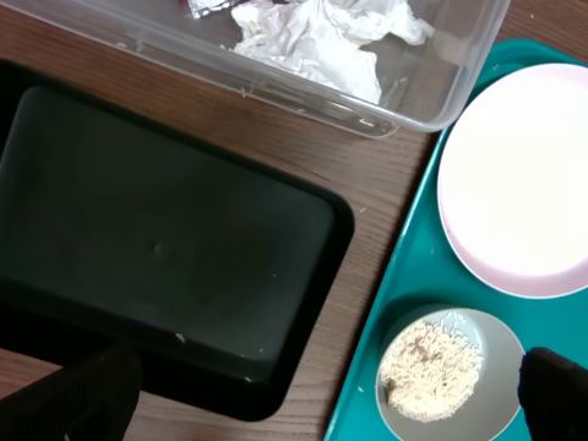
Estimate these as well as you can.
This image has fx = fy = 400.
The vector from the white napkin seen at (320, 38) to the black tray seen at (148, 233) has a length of 7.6 in.
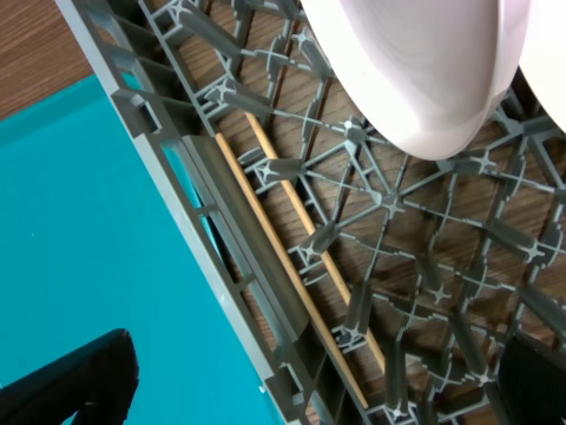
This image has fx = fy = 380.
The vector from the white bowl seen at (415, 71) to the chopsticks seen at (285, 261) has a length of 6.5 in.
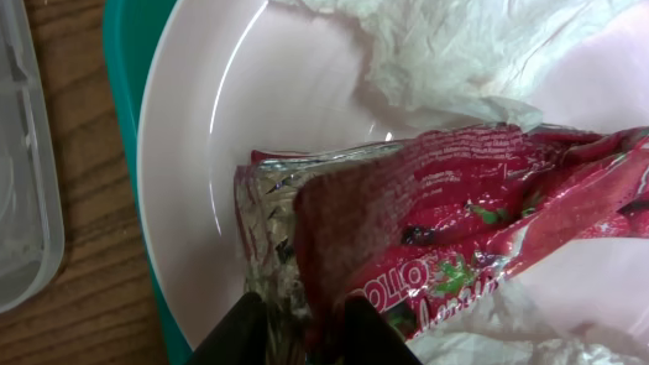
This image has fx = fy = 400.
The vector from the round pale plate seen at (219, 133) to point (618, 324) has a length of 5.3 in.
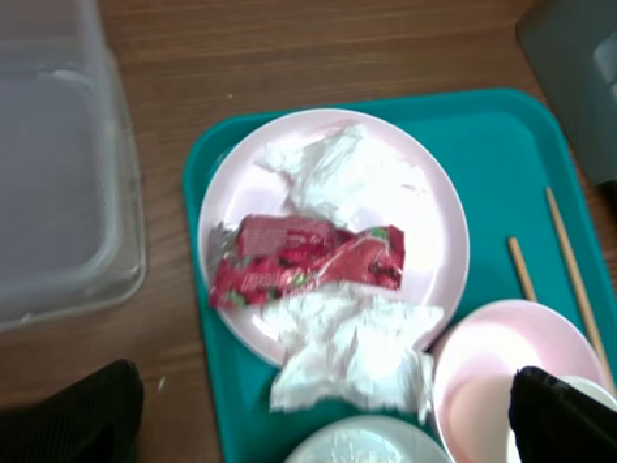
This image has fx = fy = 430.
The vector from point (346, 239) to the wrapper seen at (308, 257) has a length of 1.2 in.
